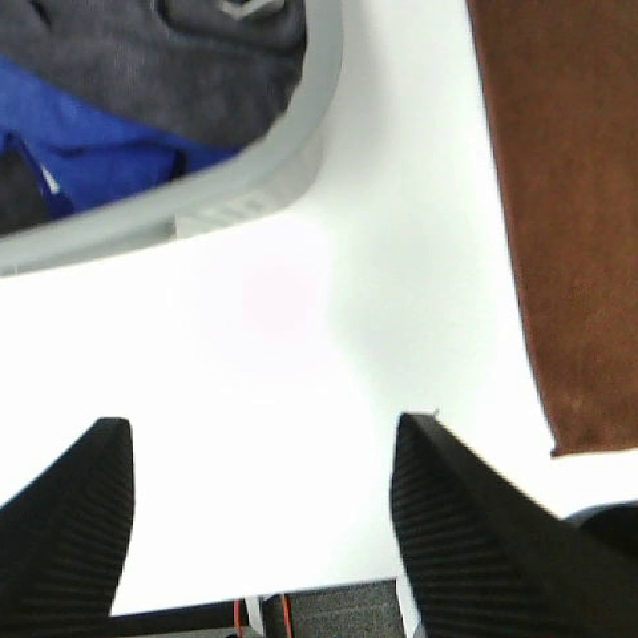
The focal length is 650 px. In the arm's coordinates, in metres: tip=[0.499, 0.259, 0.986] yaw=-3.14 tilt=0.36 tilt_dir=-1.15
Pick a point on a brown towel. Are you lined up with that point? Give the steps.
Brown towel: pixel (586, 76)
Where the gripper would land: (318, 330)
Error right in the picture ≈ 0.137 m
Error up in the picture ≈ 0.140 m
Picture right, in the arm's axes = (cos(yaw), sin(yaw)) = (cos(-3.14), sin(-3.14)) = (-1.000, -0.002)
Picture up, in the arm's axes = (-sin(yaw), cos(yaw)) = (0.002, -1.000)
Move = error right * picture right + error up * picture up = 0.137 * (-1.000, -0.002) + 0.140 * (0.002, -1.000) = (-0.137, -0.140) m
Goal = tip + move = (0.499, 0.259) + (-0.137, -0.140) = (0.362, 0.119) m
Length of the move = sqrt((-0.137)^2 + (-0.140)^2) = 0.196 m
Lined up (within 0.02 m)? 0.196 >= 0.02, so no
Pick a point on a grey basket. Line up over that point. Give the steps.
Grey basket: pixel (144, 219)
Where the gripper would land: (318, 330)
Error right in the picture ≈ -0.048 m
Error up in the picture ≈ 0.049 m
Picture right, in the arm's axes = (cos(yaw), sin(yaw)) = (cos(-3.14), sin(-3.14)) = (-1.000, -0.002)
Picture up, in the arm's axes = (-sin(yaw), cos(yaw)) = (0.002, -1.000)
Move = error right * picture right + error up * picture up = -0.048 * (-1.000, -0.002) + 0.049 * (0.002, -1.000) = (0.048, -0.049) m
Goal = tip + move = (0.499, 0.259) + (0.048, -0.049) = (0.547, 0.210) m
Length of the move = sqrt(0.048^2 + (-0.049)^2) = 0.069 m
Lined up to begin with (within 0.02 m)? 0.069 >= 0.02, so no
